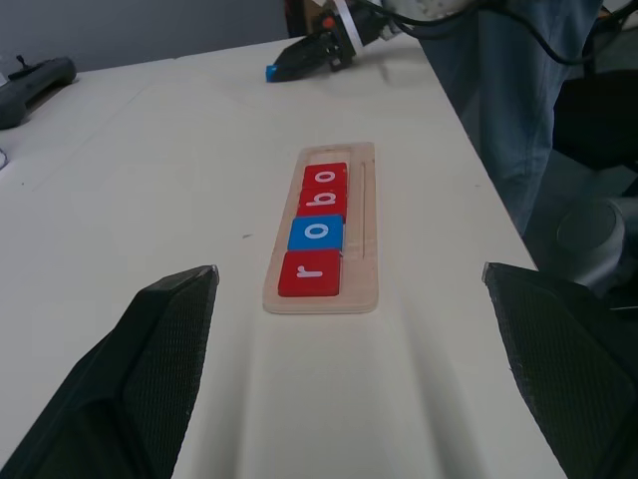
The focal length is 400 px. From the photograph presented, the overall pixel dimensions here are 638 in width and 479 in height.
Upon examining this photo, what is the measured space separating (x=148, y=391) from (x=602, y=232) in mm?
433

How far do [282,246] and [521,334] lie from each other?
0.534 feet

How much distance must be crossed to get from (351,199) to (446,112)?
0.150 m

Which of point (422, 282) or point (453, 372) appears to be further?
point (422, 282)

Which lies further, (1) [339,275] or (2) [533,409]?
(1) [339,275]

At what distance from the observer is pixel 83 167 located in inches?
14.67

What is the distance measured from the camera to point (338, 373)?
0.171 metres

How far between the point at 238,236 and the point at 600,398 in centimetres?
21.9

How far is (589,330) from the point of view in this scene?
66 millimetres

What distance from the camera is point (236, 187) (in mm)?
302

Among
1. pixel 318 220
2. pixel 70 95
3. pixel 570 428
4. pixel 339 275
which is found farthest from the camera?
pixel 70 95

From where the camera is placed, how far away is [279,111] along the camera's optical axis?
39.8 centimetres

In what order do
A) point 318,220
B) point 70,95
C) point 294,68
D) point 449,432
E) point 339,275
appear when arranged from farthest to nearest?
point 70,95 → point 294,68 → point 318,220 → point 339,275 → point 449,432

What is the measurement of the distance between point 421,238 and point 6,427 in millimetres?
226

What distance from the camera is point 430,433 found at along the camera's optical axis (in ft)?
0.482

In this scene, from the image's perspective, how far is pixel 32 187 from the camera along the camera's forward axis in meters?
0.356

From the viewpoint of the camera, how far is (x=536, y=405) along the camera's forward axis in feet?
0.260

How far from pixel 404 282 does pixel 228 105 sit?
1.040 feet

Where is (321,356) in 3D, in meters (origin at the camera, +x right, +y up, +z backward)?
(0.001, -0.053, -0.179)

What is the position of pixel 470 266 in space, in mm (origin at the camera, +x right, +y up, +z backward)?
(79, -14, -206)

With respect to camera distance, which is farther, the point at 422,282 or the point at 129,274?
the point at 129,274

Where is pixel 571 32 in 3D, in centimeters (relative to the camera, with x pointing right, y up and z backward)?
(40.5, 33.6, -62.1)

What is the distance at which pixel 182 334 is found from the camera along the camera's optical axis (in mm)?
80
